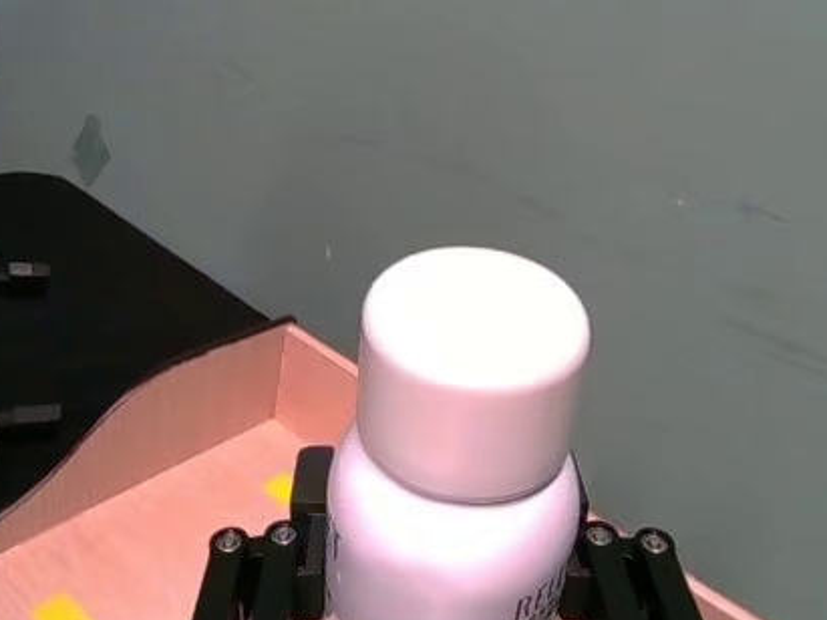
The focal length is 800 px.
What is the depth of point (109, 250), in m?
0.709
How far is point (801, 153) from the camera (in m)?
0.367
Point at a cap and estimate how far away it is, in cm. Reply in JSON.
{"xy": [473, 335], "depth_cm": 11.4}
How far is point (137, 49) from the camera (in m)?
0.706
